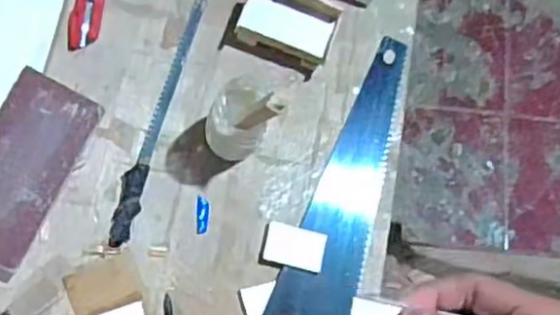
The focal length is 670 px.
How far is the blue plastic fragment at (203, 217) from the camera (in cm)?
73.7
